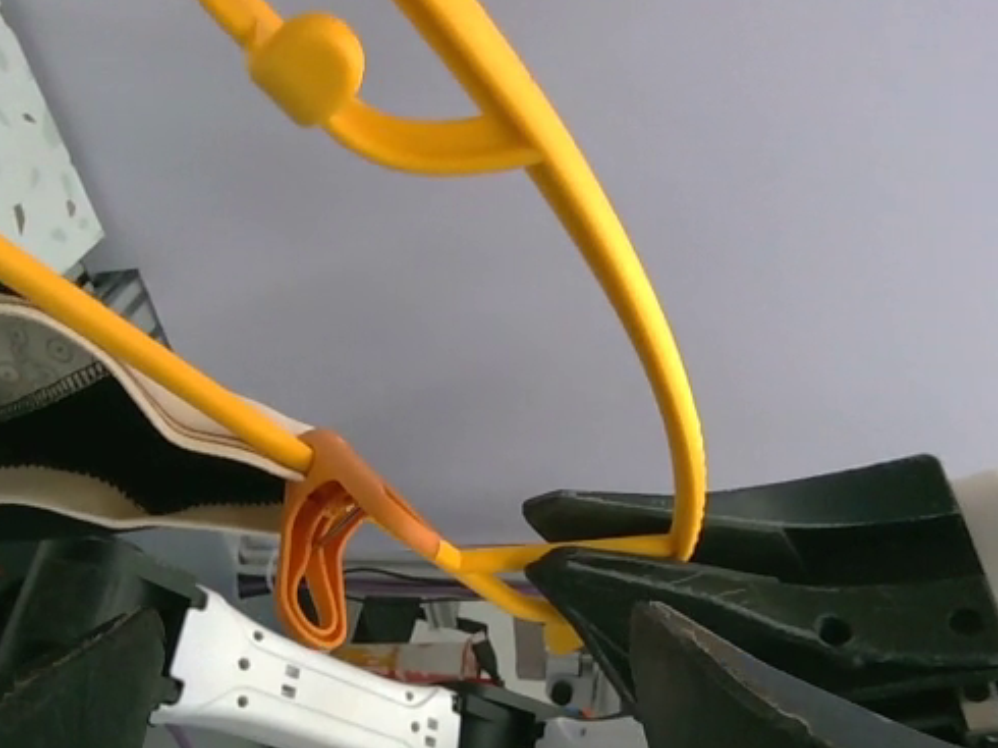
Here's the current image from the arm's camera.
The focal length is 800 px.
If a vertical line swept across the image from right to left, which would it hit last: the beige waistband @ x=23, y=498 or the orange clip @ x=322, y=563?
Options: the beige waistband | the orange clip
the beige waistband
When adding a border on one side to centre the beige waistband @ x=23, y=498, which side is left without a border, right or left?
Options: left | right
right
